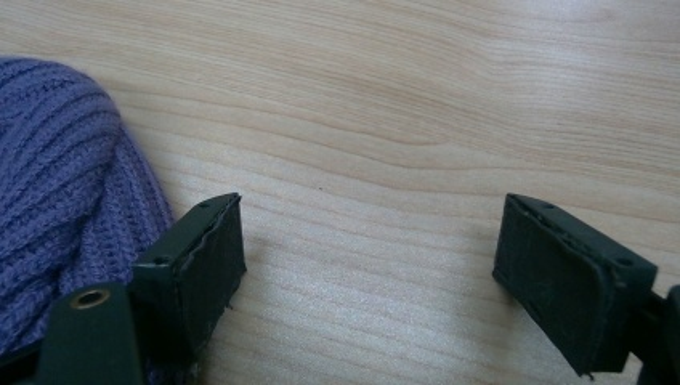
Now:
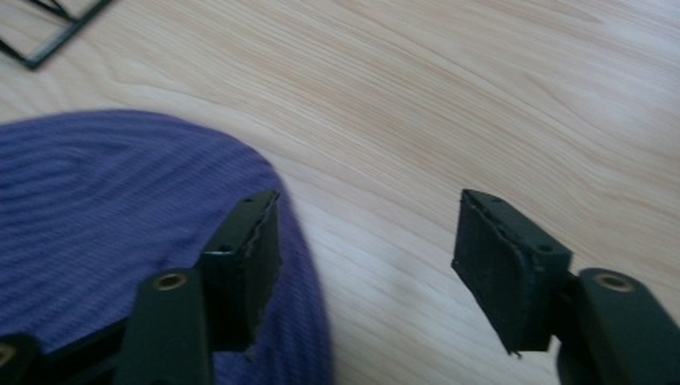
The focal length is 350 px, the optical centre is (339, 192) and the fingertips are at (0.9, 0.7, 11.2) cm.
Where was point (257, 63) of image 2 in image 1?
[98, 11]
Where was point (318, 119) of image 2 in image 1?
[172, 50]
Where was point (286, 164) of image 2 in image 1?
[130, 97]
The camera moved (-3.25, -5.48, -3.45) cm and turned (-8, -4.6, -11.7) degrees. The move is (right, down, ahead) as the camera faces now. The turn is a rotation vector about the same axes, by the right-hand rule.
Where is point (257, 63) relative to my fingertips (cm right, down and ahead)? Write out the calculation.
Same point in image 1: (98, 11)
Lens distortion: small
With the camera's turn undone = (98, 11) rotated by (8, 4.6, 11.7) degrees = (164, -91)
Shift in y = -91 - 63 = -154 px
Pixels from centre = -91 - 192 = -283 px
Depth = (focal length * move down - pixels from centre * move ahead) / shift = (350 * (-5.48) - (-283) * (-3.45)) / (-154) = (-1918 - 976.35) / (-154) = -2894.35 / (-154) = 18.8 cm
Right of the camera = (x - centre x) * depth / focal length = (257 - 339) * 18.8 / 350 = -4.4 cm
Down from the camera = (y - centre y) * depth / focal length = (63 - 192) * 18.8 / 350 = -6.9 cm
Offset = (right, down, depth) - fingertips = (-4.4, -6.9, 18.8) - (0.9, 0.7, 11.2) = (-5.3, -7.6, 7.6) cm
Would closing now pinch that exact spot? no
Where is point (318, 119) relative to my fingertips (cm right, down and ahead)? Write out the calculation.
Same point in image 1: (172, 50)
Lens distortion: small
With the camera's turn undone = (172, 50) rotated by (8, 4.6, 11.7) degrees = (232, -35)
Shift in y = -35 - 119 = -154 px
Pixels from centre = -35 - 192 = -227 px
Depth = (focal length * move down - pixels from centre * move ahead) / shift = (350 * (-5.48) - (-227) * (-3.45)) / (-154) = (-1918 - 783.15) / (-154) = -2701.15 / (-154) = 17.5 cm
Right of the camera = (x - centre x) * depth / focal length = (318 - 339) * 17.5 / 350 = -1.1 cm
Down from the camera = (y - centre y) * depth / focal length = (119 - 192) * 17.5 / 350 = -3.6 cm
Offset = (right, down, depth) - fingertips = (-1.1, -3.6, 17.5) - (0.9, 0.7, 11.2) = (-2.0, -4.3, 6.3) cm
Would closing now pinch that exact spot? no
